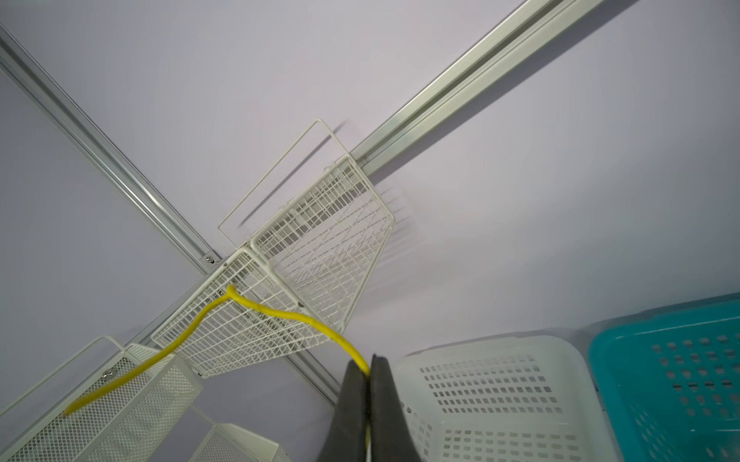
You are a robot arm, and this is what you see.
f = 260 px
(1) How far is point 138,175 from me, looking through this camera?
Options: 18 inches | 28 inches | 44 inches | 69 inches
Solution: 18 inches
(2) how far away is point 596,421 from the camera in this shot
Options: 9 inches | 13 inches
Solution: 9 inches
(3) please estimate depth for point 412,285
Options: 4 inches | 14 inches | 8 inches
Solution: 14 inches
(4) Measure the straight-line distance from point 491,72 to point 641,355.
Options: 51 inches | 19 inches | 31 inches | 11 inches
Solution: 11 inches
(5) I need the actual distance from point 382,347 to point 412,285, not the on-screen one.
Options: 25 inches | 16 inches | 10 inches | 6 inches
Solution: 6 inches
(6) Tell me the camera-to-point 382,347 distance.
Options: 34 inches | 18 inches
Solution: 18 inches
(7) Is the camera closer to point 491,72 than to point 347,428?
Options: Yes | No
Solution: No
